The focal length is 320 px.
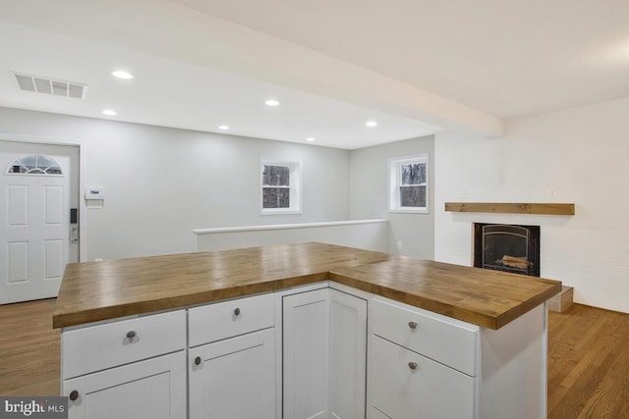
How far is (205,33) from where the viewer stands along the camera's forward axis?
1896 mm

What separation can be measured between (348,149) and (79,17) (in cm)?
578

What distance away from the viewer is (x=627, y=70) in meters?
2.75

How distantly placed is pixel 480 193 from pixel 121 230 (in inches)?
205

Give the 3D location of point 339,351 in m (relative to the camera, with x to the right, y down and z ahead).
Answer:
(0.13, 0.72, 1.60)

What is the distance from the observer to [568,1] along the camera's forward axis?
5.93ft

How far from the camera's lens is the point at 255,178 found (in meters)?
5.73

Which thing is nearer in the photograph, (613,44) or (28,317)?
(613,44)

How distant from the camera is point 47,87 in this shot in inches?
123

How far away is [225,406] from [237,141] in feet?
15.6

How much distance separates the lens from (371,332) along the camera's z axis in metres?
1.44

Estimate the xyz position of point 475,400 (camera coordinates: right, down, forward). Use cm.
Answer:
(54, 64, 106)

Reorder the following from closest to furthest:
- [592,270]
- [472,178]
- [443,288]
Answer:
[443,288], [592,270], [472,178]

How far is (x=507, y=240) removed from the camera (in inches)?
175

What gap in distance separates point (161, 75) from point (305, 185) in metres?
3.84

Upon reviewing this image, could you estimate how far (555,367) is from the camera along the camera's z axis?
7.93ft

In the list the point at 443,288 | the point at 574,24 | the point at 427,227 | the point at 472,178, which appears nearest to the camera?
the point at 443,288

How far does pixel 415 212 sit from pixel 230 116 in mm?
3582

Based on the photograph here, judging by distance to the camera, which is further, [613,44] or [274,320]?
[613,44]

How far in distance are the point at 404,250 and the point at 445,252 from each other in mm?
949

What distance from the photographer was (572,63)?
2.62 metres

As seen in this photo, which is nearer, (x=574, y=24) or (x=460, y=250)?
(x=574, y=24)

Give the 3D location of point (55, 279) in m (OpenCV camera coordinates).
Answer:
(-3.41, 0.92, 4.16)
